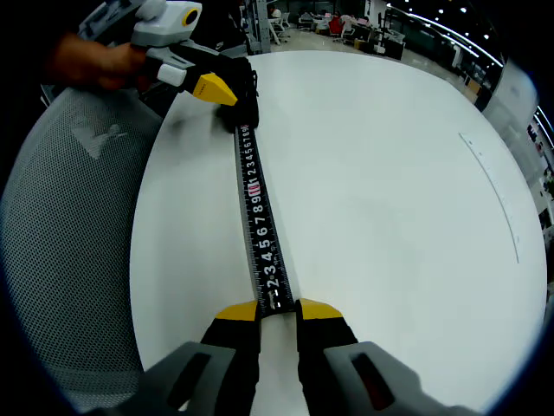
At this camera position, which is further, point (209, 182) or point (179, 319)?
point (209, 182)

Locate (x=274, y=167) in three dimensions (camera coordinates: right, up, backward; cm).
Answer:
(-0.5, 4.9, -18.4)

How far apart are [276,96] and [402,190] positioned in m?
0.232

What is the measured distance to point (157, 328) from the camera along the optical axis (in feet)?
0.389

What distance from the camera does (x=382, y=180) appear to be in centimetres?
17.0

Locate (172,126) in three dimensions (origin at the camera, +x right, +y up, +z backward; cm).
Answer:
(-18.1, 15.1, -24.6)

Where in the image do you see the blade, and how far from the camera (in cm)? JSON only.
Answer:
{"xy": [256, 198], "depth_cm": 15.8}

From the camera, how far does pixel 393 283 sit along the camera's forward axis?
12.6 centimetres

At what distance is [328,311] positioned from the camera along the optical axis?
0.089 meters

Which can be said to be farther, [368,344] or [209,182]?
[209,182]

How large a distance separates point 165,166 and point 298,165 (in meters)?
0.171

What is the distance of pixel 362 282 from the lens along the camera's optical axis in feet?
0.427

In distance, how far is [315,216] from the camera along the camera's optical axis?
15.8cm

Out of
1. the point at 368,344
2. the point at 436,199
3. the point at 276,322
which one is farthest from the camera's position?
the point at 436,199

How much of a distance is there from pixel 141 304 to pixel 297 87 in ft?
1.261

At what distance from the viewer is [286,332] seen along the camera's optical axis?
0.118 metres

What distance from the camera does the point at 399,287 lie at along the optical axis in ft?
0.407

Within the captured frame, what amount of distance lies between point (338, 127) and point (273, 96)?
125 millimetres
